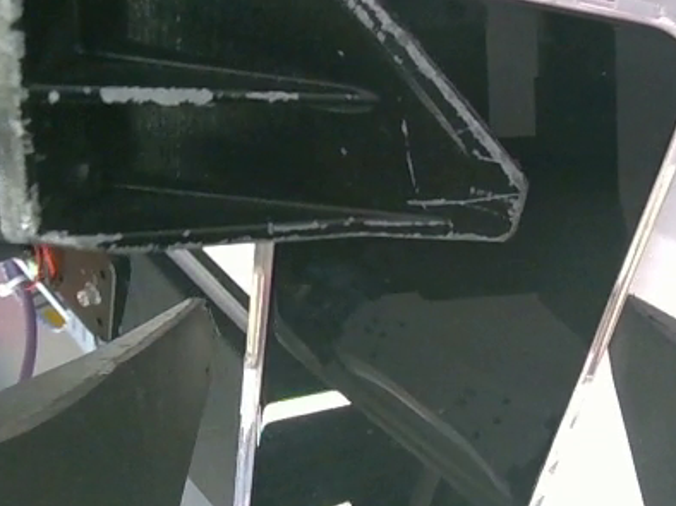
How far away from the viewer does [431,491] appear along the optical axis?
0.518 feet

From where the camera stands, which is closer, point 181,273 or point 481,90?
point 481,90

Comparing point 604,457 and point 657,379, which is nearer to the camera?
point 657,379

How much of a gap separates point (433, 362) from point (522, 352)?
0.75 inches

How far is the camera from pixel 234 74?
101 millimetres

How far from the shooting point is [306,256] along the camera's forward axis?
13.2 centimetres

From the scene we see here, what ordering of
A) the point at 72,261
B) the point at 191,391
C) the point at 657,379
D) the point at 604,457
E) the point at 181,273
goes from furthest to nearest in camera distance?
the point at 72,261 → the point at 181,273 → the point at 604,457 → the point at 191,391 → the point at 657,379

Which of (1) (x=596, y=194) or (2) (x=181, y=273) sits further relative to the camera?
(2) (x=181, y=273)

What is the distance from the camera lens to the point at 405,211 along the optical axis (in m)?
0.115

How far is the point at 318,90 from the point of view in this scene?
0.338 feet

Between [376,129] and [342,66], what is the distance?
0.46 inches

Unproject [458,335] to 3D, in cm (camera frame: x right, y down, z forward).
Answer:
(2.5, 1.7, 13.8)

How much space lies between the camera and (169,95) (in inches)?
3.85

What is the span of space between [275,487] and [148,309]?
219 mm

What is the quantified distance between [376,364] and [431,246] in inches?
1.19

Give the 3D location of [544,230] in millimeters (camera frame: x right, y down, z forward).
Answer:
(40, -4, 126)

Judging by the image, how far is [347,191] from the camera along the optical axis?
11.3 centimetres

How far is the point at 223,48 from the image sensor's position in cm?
10.0

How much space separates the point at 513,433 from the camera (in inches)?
5.88

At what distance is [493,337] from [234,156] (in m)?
0.066

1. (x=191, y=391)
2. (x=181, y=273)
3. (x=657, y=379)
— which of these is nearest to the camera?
(x=657, y=379)

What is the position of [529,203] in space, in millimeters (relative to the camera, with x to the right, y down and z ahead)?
(36, -9, 124)

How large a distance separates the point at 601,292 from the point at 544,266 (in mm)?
14
